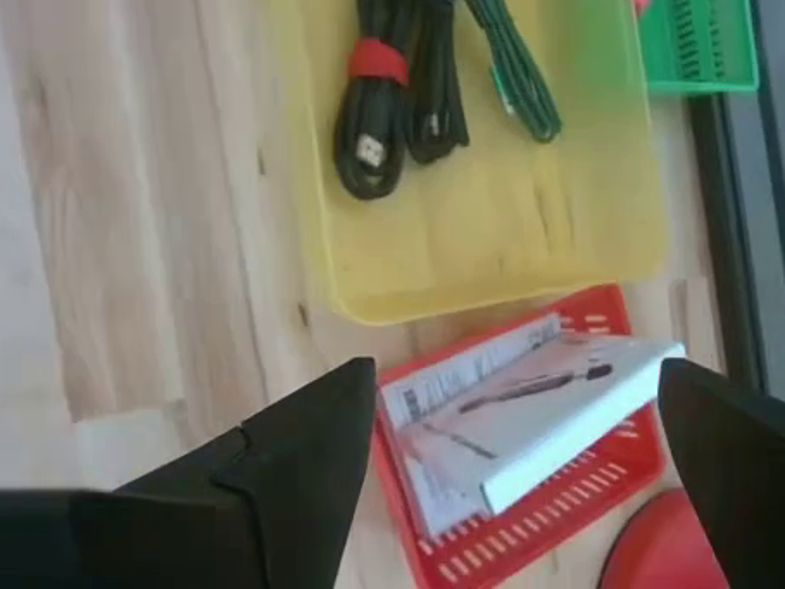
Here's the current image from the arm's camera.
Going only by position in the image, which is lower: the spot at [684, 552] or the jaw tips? the spot at [684, 552]
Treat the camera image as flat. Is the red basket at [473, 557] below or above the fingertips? below
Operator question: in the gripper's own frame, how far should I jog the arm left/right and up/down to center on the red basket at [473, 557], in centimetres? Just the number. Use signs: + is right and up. -0.8, -16.8
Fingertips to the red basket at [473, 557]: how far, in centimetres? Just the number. 20.4
